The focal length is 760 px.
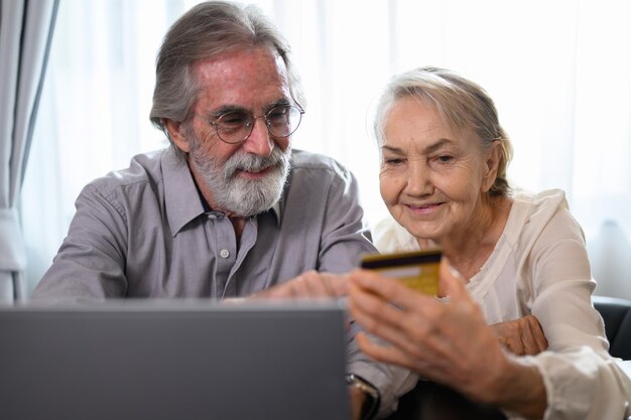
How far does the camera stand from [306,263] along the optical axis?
5.93 feet

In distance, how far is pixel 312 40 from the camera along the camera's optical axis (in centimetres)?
313

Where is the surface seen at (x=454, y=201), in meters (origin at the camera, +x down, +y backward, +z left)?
(-0.02, -1.65, -0.30)

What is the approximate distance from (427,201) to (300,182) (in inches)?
15.7

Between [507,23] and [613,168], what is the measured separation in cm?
73

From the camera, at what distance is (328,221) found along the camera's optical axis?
185cm

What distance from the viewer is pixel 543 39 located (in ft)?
9.88

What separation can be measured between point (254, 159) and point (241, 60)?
0.22 m

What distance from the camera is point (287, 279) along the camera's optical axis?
1794 millimetres

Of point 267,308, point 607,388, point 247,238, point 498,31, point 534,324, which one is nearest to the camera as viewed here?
point 267,308

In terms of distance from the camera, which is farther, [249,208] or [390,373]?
[249,208]

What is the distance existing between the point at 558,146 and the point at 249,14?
1702 mm

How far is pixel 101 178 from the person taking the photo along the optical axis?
1809mm

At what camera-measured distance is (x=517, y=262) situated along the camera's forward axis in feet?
5.52

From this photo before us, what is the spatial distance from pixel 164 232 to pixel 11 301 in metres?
1.51

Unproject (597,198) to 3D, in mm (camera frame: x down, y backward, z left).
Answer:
(-46, -3107, -1159)

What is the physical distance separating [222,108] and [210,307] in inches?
38.1

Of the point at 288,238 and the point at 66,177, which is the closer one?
the point at 288,238

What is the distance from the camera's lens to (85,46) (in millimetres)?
3203

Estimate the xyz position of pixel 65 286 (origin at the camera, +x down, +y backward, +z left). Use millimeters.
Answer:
(158, -1558, 517)

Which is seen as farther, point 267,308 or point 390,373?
point 390,373

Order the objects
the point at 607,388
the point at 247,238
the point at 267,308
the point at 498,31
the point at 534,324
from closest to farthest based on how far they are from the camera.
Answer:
the point at 267,308 → the point at 607,388 → the point at 534,324 → the point at 247,238 → the point at 498,31

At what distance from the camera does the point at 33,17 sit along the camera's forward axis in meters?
2.97
